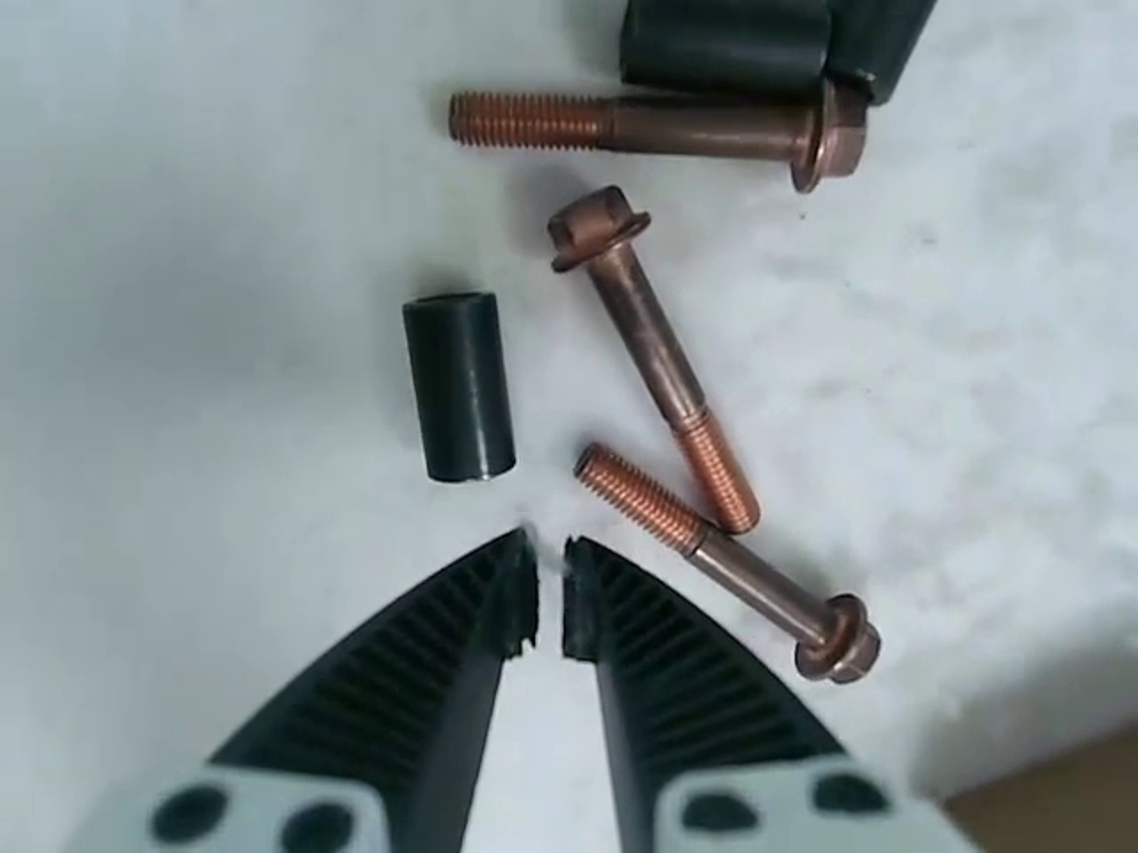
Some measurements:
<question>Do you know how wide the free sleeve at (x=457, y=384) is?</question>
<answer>0.017 metres</answer>
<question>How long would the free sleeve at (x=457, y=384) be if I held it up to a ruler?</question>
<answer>0.035 metres</answer>
